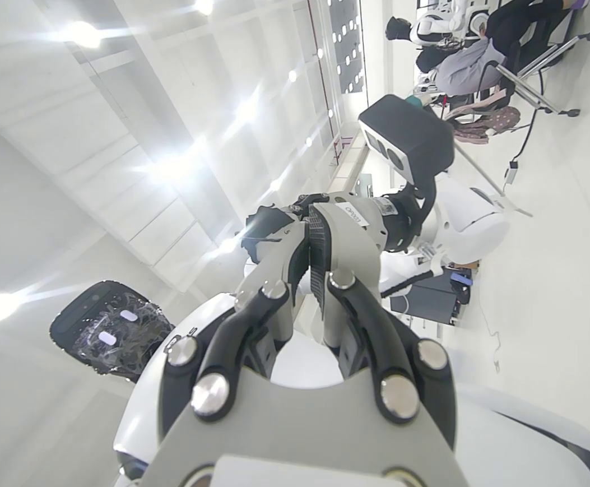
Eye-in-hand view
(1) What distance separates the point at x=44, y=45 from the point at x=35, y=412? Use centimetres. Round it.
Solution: 367cm
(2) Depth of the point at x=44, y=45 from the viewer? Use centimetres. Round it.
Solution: 229cm
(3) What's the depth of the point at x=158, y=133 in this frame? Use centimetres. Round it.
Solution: 329cm
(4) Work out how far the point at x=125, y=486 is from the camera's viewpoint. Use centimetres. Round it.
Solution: 40cm
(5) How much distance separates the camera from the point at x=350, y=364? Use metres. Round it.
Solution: 0.08m
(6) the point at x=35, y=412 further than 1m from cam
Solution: yes
